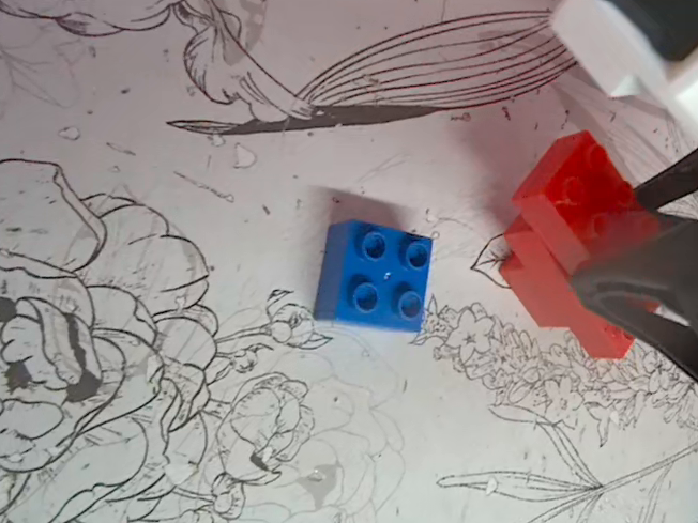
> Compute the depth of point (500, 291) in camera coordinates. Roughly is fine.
29 cm
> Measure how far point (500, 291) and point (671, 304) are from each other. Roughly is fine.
11 cm
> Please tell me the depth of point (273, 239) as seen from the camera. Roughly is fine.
26 cm
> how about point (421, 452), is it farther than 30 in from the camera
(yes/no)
No
